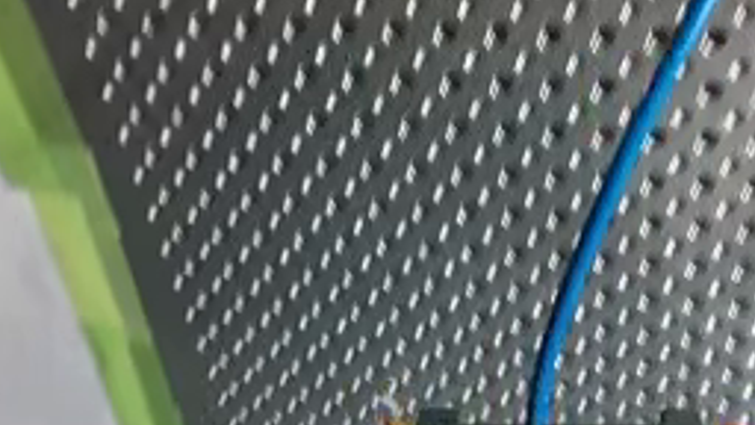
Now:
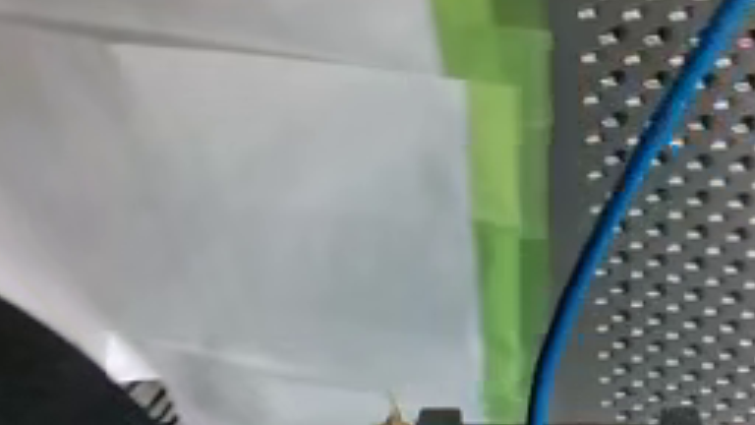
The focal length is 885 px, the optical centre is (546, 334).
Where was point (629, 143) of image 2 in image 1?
[199, 254]
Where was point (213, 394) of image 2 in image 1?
out of view
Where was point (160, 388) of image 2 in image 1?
out of view
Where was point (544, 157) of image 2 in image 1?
[124, 266]
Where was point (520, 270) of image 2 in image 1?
[137, 370]
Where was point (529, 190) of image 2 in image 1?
[121, 296]
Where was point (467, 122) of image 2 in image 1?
[43, 231]
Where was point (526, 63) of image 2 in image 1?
[78, 178]
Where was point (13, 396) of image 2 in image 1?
out of view
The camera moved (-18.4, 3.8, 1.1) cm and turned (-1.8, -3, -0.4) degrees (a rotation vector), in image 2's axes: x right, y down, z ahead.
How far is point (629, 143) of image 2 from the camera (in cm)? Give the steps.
Match in image 1: (199, 254)
Lens distortion: small
Corrected for the turn = (199, 254) rotated by (1.8, 3, 0.4) degrees = (251, 225)
Parallax in x = 251 - 629 = -378 px
Pixels from centre = 251 - 546 = -295 px
Depth = (focal length · move right - pixels from centre · move ahead) / parallax = (885 · (-18.4) - (-295) · 1.1) / (-378) = (-16284 - (-324.5)) / (-378) = -15959.5 / (-378) = 42.2 cm
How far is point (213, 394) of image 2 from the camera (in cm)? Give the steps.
Match in image 1: out of view, so can't triangulate
Estimated depth ≈ 66.7 cm
